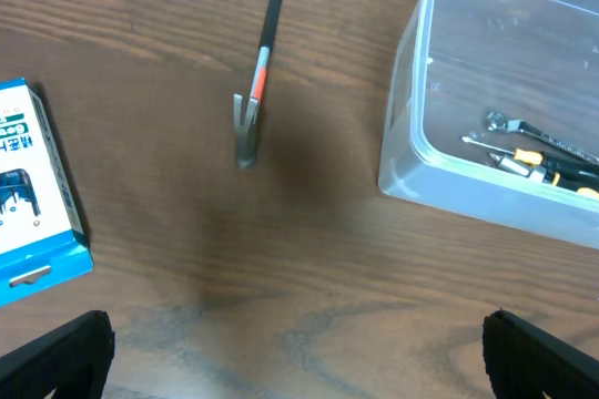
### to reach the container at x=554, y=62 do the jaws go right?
Yes.

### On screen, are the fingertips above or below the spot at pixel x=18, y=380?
Above.

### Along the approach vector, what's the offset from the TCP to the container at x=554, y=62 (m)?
0.335 m.

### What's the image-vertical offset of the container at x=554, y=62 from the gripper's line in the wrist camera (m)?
0.037 m up.

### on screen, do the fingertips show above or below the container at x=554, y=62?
Below.

